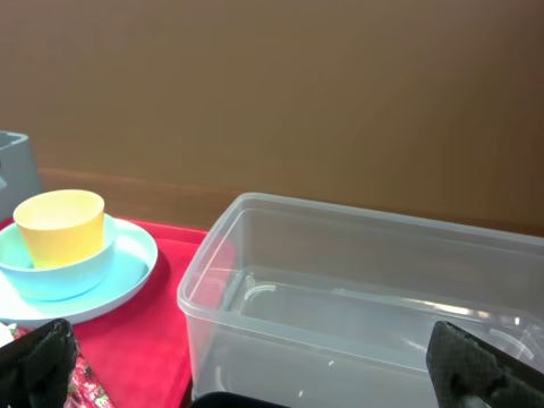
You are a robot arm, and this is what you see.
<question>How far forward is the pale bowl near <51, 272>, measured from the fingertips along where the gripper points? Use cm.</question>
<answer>Approx. 19.1 centimeters</answer>
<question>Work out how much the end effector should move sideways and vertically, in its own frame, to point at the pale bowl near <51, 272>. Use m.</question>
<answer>Left by 0.175 meters, down by 0.116 meters</answer>
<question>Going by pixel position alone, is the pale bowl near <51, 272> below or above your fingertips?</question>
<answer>Above</answer>
